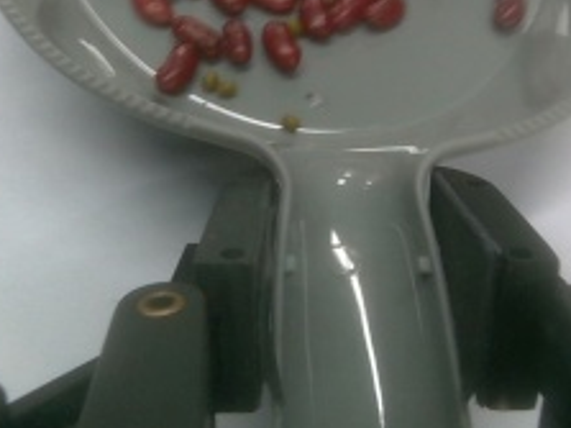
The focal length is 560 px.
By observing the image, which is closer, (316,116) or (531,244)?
(531,244)

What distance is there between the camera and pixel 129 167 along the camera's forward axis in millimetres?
134

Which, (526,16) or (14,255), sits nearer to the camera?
(14,255)

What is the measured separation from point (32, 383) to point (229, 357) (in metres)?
0.058

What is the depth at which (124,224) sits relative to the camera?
12.8cm

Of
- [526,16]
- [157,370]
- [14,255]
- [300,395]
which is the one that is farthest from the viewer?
[526,16]

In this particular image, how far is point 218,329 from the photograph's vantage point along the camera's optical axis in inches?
2.92

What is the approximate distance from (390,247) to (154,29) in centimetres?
8.6

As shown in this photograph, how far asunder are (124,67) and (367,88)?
58 mm

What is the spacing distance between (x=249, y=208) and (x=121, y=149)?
0.199 ft

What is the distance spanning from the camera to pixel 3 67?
0.143 meters

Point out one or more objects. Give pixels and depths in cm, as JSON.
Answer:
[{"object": "dustpan", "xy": [334, 90], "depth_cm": 13.2}]

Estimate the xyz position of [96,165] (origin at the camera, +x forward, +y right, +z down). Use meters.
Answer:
(0.133, -0.045, -0.012)

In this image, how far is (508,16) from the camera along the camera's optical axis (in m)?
0.151

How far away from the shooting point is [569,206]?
0.453 ft

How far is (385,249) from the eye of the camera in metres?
0.091

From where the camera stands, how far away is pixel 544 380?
2.85 inches

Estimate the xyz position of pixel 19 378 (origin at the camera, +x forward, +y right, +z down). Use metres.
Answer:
(0.112, -0.052, 0.032)
